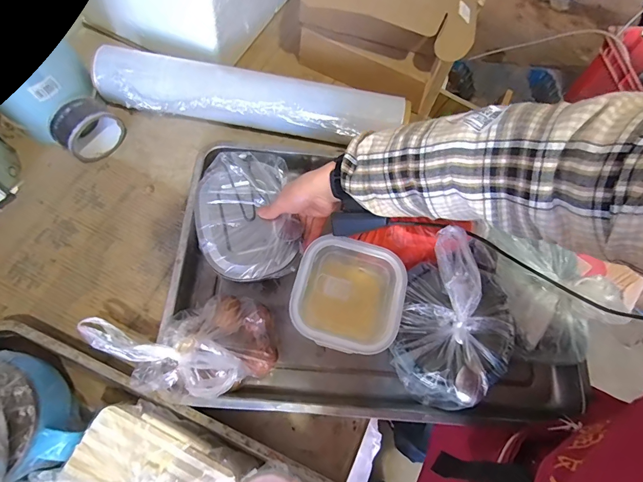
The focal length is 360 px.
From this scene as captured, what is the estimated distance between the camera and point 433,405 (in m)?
0.48

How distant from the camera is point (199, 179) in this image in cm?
54.7

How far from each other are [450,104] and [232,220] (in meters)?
0.72

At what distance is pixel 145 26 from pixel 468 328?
0.73 metres

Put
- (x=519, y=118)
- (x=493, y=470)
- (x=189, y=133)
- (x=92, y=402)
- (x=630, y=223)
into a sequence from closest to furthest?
(x=630, y=223) < (x=519, y=118) < (x=493, y=470) < (x=92, y=402) < (x=189, y=133)

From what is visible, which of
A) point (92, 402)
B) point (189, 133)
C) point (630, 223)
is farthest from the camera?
point (189, 133)

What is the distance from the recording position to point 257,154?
553 millimetres

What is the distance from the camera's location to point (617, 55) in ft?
4.17

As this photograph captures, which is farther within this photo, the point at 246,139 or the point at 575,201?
the point at 246,139

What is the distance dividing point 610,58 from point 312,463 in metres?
1.66

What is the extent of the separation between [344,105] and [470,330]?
0.39 m

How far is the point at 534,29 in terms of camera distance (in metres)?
1.92

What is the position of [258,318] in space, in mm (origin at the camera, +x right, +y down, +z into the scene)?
(-84, 103, 476)

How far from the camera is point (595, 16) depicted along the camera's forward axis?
2008 mm

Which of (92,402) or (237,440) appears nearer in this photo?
(237,440)

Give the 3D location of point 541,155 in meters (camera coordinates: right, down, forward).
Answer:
(0.161, -0.063, 0.264)

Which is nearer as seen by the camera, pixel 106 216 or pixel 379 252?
pixel 379 252

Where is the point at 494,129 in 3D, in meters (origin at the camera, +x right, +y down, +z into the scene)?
(0.143, -0.092, 0.297)

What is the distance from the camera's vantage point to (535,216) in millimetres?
282

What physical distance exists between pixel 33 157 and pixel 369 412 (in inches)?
25.75

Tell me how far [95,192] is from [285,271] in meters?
0.34

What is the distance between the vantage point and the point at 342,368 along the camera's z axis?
51.9cm

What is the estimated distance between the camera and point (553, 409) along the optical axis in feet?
1.64
